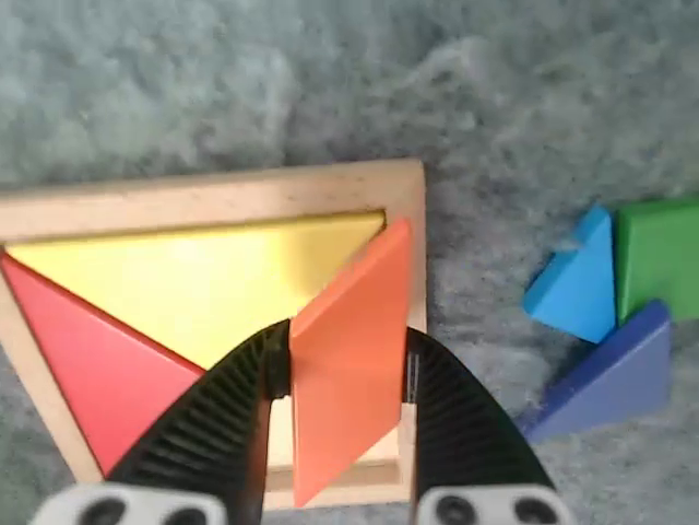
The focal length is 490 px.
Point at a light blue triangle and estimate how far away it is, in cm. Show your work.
Pixel: (569, 298)
Endpoints: (556, 253), (614, 297)
Apparent span = √((614 − 556)² + (297 − 253)²) = 73 px
Real span ≈ 2.2 cm
Depth = focal length × real span / apparent span = 490 × 2.2 / 73 = 14.8 cm
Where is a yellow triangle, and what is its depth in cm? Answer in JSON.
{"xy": [198, 290], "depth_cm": 13.7}
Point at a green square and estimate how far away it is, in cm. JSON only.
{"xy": [656, 261], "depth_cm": 13.7}
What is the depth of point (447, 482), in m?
0.082
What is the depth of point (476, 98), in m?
0.121
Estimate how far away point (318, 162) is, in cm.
12.8
